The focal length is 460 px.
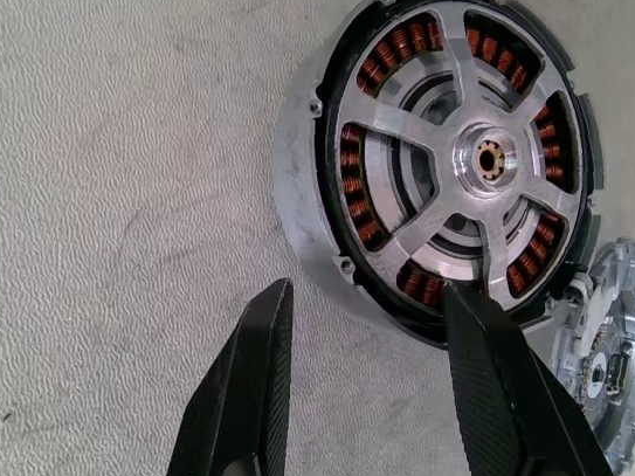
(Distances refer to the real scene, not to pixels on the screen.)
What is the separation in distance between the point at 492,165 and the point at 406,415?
7.4cm

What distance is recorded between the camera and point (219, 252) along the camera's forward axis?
115 millimetres

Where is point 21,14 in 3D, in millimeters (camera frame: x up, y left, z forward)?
(50, 66, 100)

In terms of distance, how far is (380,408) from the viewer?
0.130 metres

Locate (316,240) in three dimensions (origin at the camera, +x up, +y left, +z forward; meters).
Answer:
(0.000, 0.000, 0.104)

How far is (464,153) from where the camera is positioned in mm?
110

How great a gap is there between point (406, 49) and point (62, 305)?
9.6 cm

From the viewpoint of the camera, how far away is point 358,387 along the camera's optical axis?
0.127m

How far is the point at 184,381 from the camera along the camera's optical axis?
0.363ft

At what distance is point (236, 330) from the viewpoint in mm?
79

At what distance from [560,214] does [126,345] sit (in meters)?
0.116

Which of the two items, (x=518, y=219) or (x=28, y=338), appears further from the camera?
(x=518, y=219)

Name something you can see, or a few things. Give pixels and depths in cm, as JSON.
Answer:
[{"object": "motor housing", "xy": [309, 198], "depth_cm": 10.3}, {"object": "spoked rotor", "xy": [461, 164], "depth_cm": 11.0}]

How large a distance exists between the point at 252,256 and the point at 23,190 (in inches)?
2.08

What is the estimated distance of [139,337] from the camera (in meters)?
0.107

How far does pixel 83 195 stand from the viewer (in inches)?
4.04
